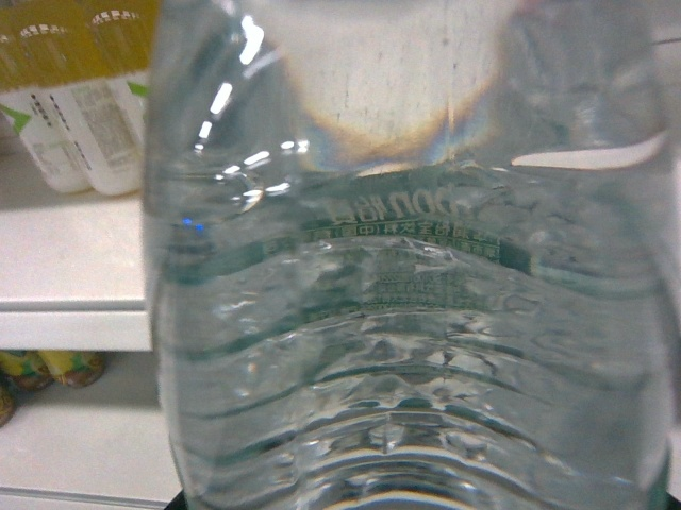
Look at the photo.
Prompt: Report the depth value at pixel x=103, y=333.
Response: 26.9 cm

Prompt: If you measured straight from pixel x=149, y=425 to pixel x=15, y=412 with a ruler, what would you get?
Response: 22.6 cm

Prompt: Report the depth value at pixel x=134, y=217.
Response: 35.5 cm

